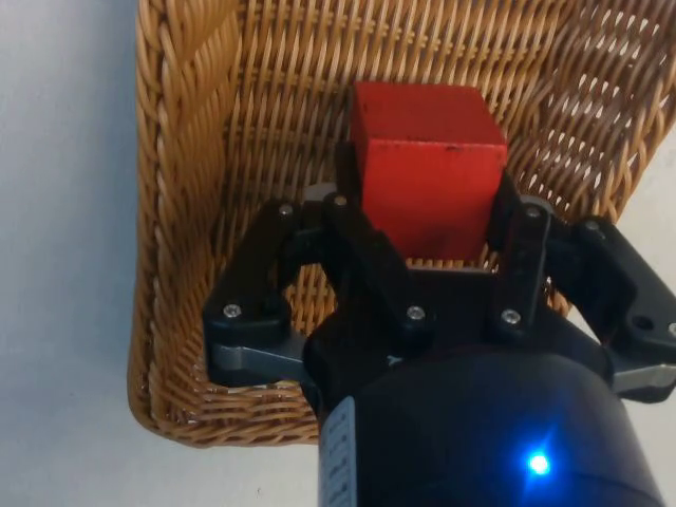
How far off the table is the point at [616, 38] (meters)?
Its height is 0.033 m.
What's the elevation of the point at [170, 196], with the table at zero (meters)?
It's 0.063 m up.
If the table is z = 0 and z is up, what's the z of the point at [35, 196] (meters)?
It's 0.000 m up.
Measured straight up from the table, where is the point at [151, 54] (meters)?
It's 0.066 m up.
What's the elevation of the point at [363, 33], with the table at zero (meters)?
It's 0.016 m up.
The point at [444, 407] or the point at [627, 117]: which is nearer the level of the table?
It's the point at [627, 117].
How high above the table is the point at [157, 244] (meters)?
It's 0.065 m up.
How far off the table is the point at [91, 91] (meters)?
Its height is 0.000 m.
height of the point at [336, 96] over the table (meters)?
It's 0.015 m up.
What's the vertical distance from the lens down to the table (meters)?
It's 0.269 m up.
